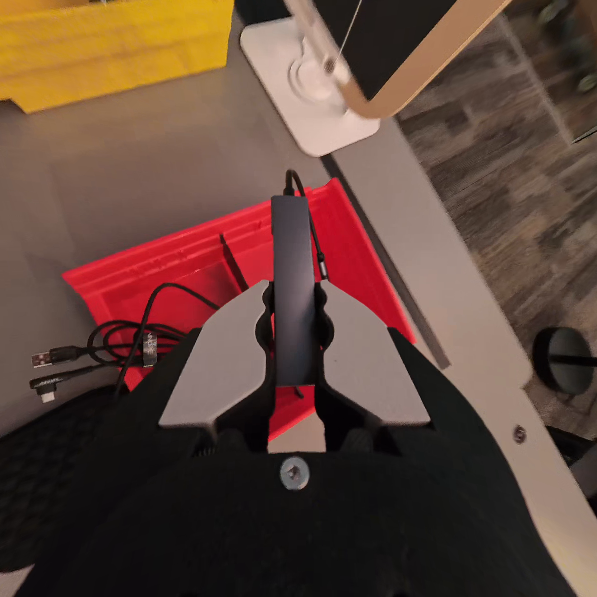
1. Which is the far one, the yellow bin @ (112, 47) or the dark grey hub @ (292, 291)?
The yellow bin.
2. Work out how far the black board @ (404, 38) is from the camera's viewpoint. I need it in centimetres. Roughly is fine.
Around 23 centimetres.
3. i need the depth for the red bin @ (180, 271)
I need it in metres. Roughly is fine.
Around 0.31 metres.
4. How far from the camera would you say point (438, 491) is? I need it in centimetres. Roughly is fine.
Around 5 centimetres.
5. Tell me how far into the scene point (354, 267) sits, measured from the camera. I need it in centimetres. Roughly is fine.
Around 32 centimetres.
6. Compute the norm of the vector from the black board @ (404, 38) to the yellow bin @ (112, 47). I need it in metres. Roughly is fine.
Around 0.31 metres.
